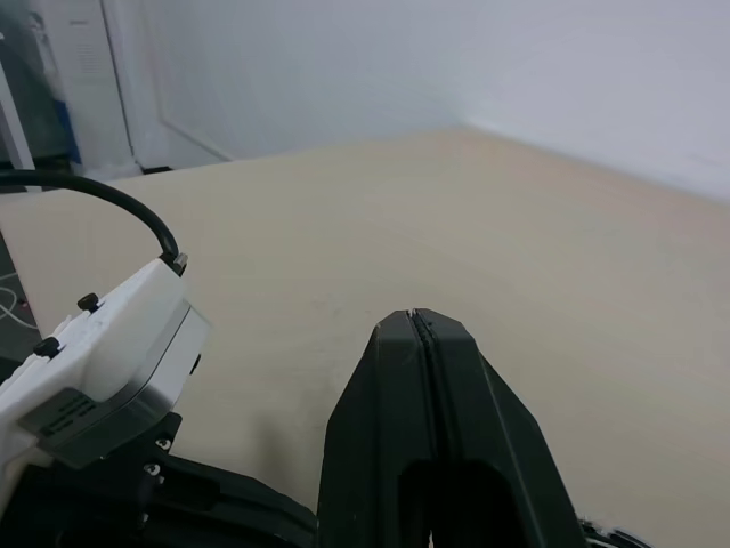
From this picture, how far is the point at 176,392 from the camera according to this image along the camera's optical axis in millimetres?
114

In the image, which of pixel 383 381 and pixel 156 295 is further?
pixel 156 295

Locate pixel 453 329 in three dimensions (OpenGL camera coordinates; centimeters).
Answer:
(1.7, -1.0, -7.9)

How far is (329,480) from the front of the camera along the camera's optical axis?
0.062m

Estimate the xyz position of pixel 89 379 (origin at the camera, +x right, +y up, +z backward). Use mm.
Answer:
(-60, -24, -99)

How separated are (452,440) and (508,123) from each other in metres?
0.786

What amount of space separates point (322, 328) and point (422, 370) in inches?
9.32

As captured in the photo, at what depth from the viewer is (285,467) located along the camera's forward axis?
21.4cm

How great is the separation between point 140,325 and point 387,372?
2.77 inches

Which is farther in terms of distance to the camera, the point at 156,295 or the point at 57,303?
the point at 57,303

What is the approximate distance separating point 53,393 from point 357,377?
73mm

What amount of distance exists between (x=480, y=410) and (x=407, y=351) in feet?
0.049

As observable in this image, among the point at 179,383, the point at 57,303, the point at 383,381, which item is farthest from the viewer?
the point at 57,303

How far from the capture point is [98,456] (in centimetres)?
11.3

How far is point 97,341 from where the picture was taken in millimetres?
101

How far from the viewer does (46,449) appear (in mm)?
106

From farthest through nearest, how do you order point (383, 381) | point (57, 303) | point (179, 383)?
point (57, 303) > point (179, 383) > point (383, 381)

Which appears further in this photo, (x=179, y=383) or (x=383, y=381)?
(x=179, y=383)

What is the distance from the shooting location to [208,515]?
141 mm

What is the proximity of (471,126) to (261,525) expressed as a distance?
2.527 ft

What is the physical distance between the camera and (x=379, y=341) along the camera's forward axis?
0.076 meters

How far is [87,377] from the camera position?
0.324 feet

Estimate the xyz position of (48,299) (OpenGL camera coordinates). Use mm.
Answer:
(-221, -19, -317)
